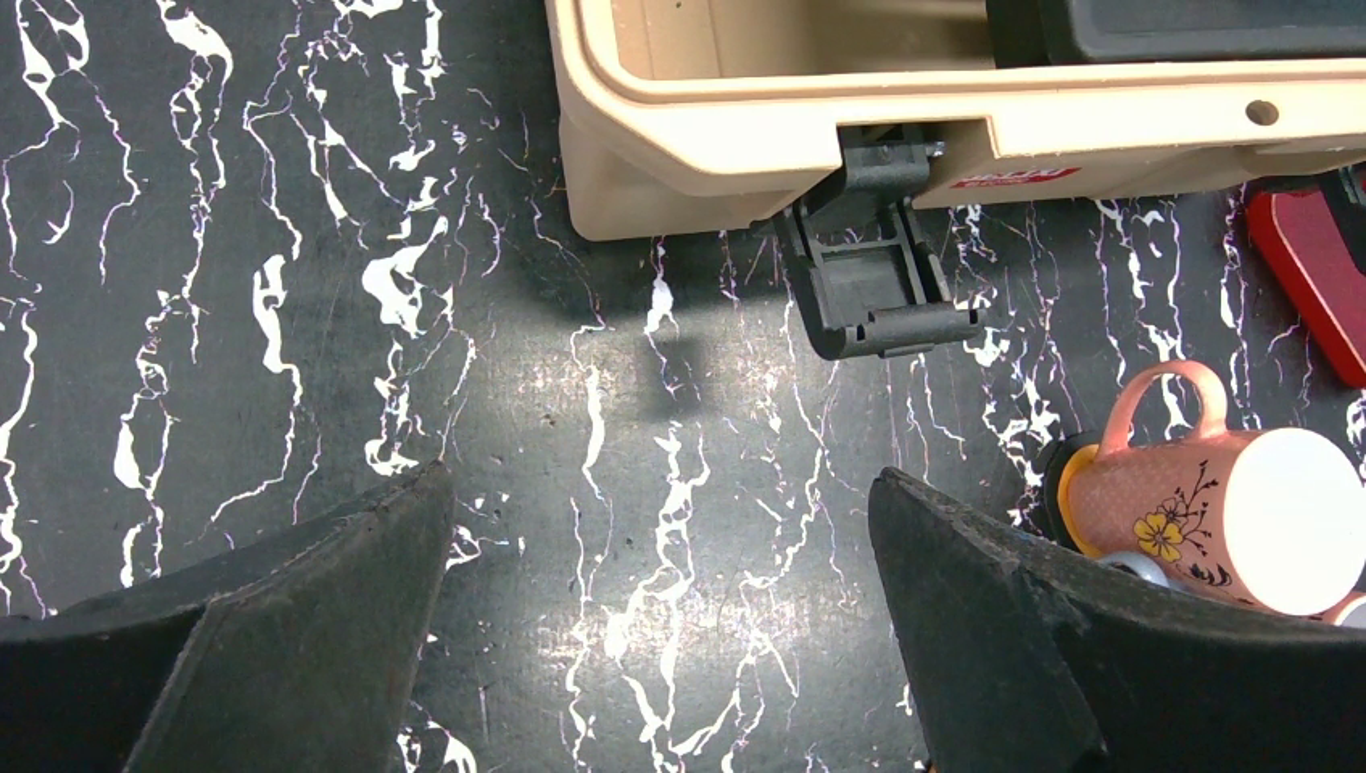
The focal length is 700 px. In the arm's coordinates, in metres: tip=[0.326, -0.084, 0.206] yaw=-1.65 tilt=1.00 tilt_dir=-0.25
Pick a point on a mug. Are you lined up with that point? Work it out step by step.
Mug: at (1236, 503)
Going straight down, the gripper lands at: (565, 468)
Offset right in the image ≈ 0.275 m
Offset up in the image ≈ -0.013 m
Image right, in the arm's axes = (cos(yaw), sin(yaw)) = (cos(-1.65), sin(-1.65)) = (-0.079, -0.997)
Image up, in the arm's axes = (-sin(yaw), cos(yaw)) = (0.997, -0.079)
Move = offset right * image right + offset up * image up = 0.275 * (-0.079, -0.997) + (-0.013) * (0.997, -0.079) = (-0.035, -0.273) m
Target = tip + move = (0.326, -0.084) + (-0.035, -0.273) = (0.291, -0.357) m
Distance to move = sqrt((-0.035)^2 + (-0.273)^2) = 0.275 m
Lined up (within 0.02 m)? 0.275 >= 0.02, so no
